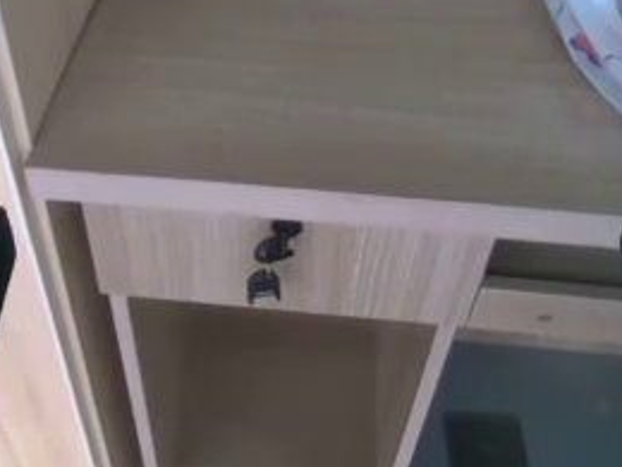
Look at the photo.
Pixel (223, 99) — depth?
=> Approximately 22.8 inches.
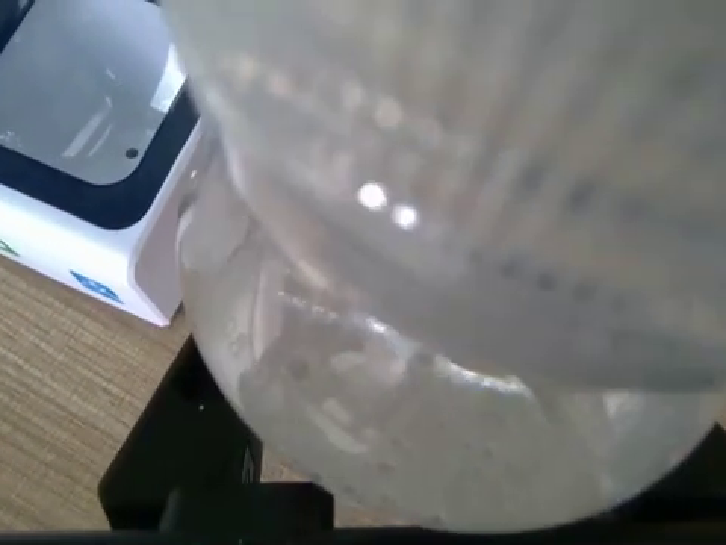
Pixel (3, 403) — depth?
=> Approximately 7.4 inches.
